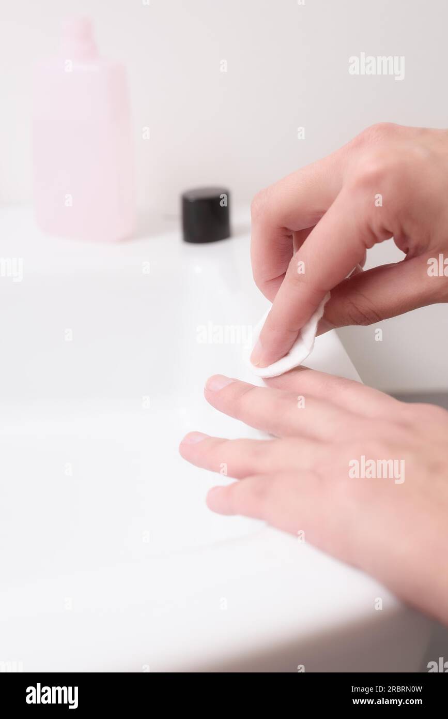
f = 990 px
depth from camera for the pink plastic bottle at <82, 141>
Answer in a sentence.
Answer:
Measured from the camera, the pink plastic bottle at <82, 141> is 22.4 inches away.
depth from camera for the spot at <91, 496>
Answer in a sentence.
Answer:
Measured from the camera, the spot at <91, 496> is 19.6 inches away.
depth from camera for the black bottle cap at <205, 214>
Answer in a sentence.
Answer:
Measured from the camera, the black bottle cap at <205, 214> is 23.3 inches away.
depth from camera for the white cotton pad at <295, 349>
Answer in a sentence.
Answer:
Measured from the camera, the white cotton pad at <295, 349> is 17.7 inches away.
